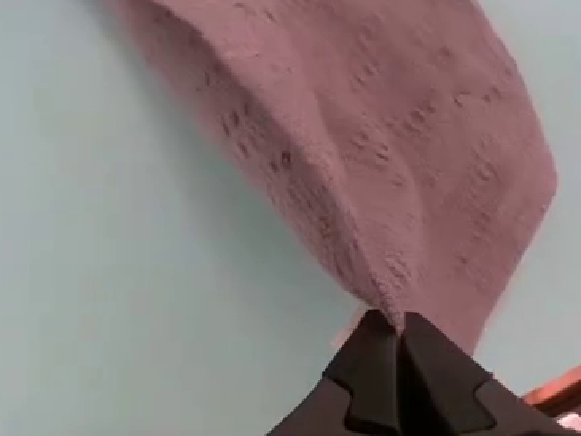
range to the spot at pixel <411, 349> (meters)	0.082
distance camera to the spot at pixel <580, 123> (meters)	0.278
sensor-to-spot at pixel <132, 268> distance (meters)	0.258
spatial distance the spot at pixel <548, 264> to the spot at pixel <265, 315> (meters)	0.157
